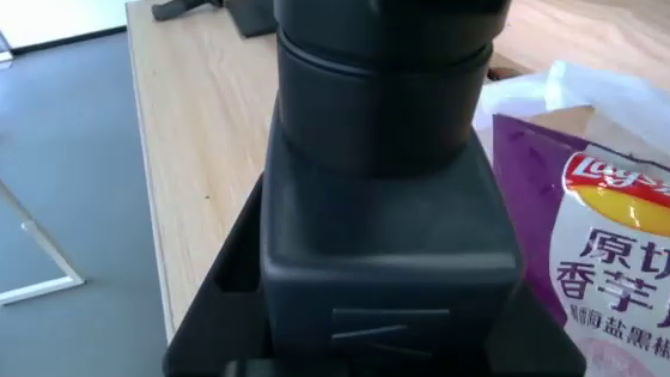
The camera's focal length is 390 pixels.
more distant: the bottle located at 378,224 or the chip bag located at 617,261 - The chip bag
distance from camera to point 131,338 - 124 cm
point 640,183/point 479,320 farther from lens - Point 640,183
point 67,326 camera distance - 129 cm
